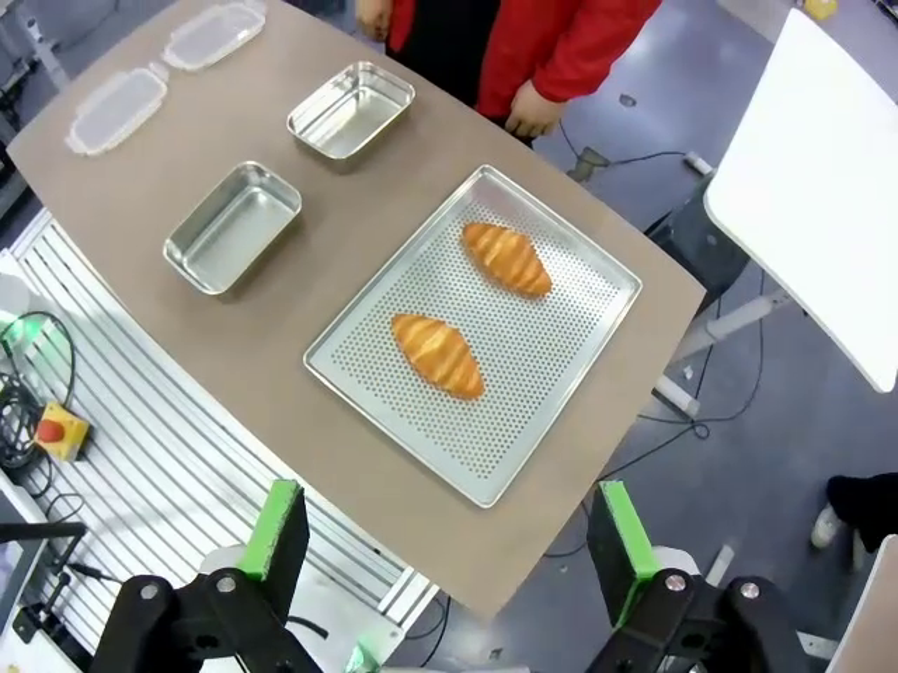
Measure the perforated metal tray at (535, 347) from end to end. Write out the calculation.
Physical size ≈ 30.7 cm
Edge pixels: (391, 260), (567, 399)
Size in the image = sqrt((567 - 391)^2 + (399 - 260)^2) = 224 px
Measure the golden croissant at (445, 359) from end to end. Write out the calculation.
Physical size ≈ 14.3 cm
Edge pixels: (400, 314), (481, 394)
Size in the image = sqrt((481 - 400)^2 + (394 - 314)^2) = 114 px
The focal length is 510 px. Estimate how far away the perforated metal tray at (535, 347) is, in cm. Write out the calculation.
Depth = focal length * physical size / size in the image = 510 * 30.7 / 224 = 69.9 cm
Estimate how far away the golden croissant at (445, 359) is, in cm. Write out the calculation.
Depth = focal length * physical size / size in the image = 510 * 14.3 / 114 = 64.0 cm
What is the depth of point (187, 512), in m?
0.694
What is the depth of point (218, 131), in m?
0.719
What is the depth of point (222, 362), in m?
0.628
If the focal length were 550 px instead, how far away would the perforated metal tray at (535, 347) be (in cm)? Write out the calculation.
Depth = focal length * physical size / size in the image = 550 * 30.7 / 224 = 75.4 cm
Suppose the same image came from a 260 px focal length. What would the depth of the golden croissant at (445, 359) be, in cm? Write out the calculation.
Depth = focal length * physical size / size in the image = 260 * 14.3 / 114 = 32.6 cm
